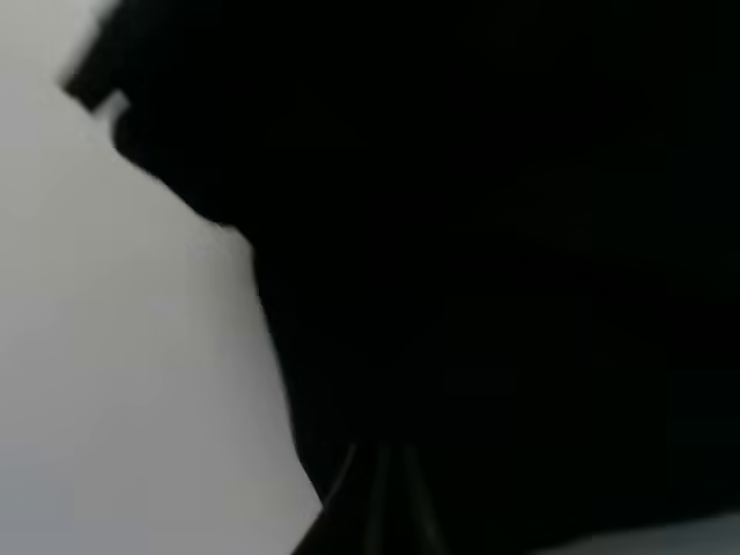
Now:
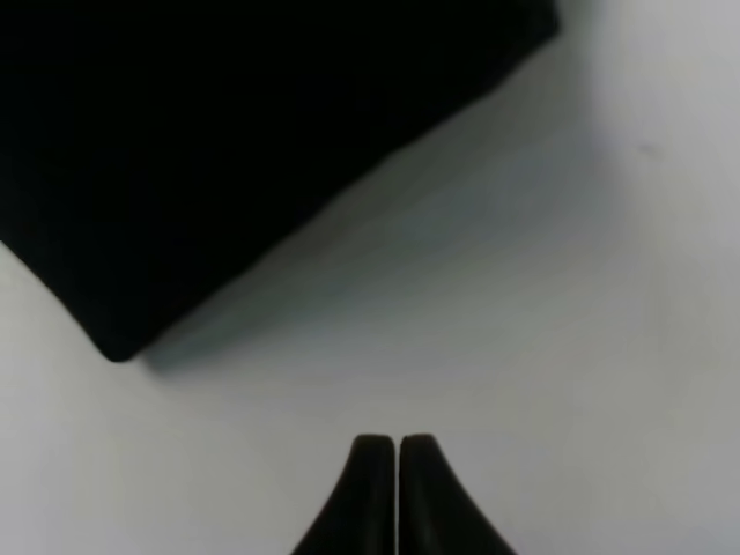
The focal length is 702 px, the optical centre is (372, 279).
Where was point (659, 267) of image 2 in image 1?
out of view
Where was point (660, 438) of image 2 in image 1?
out of view
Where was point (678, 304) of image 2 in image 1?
out of view
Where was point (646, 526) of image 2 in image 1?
out of view
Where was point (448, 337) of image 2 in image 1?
out of view
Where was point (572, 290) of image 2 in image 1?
out of view
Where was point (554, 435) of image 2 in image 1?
out of view
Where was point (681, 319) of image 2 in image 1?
out of view
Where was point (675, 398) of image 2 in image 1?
out of view
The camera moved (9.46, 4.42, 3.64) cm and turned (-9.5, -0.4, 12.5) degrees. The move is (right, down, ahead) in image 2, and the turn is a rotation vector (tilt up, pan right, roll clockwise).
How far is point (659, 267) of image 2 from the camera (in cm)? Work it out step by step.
In image 1: out of view, so can't triangulate
Depth ~ 20.2 cm
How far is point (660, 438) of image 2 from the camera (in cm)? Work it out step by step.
In image 1: out of view, so can't triangulate
Depth ~ 21.0 cm
